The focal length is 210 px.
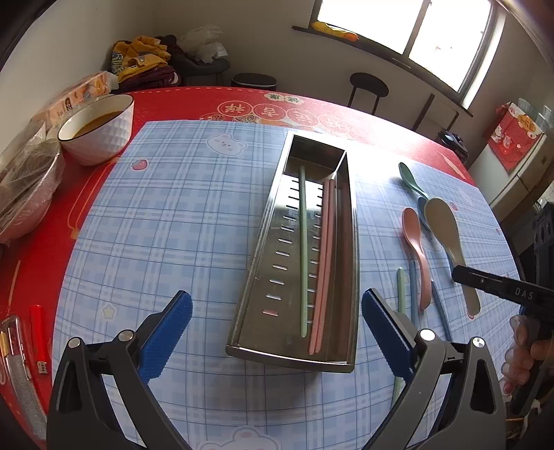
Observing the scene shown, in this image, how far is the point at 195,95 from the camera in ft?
1.346

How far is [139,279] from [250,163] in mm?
210

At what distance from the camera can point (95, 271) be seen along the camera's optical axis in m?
0.166

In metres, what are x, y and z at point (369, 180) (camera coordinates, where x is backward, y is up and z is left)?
(-0.325, 0.083, -0.157)

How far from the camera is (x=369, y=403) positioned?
143 millimetres

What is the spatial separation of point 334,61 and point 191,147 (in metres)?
1.128

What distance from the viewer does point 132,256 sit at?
7.34 inches

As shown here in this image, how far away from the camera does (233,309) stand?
181 millimetres

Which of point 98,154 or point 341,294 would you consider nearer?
point 341,294

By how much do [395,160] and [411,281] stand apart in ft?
0.942

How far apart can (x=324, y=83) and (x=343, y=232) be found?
1.191 meters

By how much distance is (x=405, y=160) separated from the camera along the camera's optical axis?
16.06 inches

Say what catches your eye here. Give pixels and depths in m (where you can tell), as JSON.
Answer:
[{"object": "bench", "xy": [114, 242], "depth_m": 0.189}, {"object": "steel tray", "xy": [258, 263]}]

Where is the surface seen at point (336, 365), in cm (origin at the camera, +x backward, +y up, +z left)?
(-12.9, -9.9, -4.4)

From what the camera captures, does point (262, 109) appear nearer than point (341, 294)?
No

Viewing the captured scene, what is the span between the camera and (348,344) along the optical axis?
14.2 centimetres

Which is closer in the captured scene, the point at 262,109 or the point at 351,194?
the point at 351,194

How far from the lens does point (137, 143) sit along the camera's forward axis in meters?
0.284
